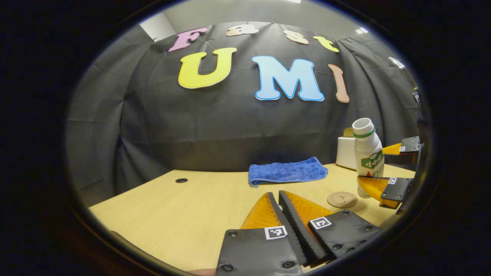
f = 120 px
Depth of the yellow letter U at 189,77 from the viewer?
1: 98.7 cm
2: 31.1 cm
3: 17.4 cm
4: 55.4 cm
4
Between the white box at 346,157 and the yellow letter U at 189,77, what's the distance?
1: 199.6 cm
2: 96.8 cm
2
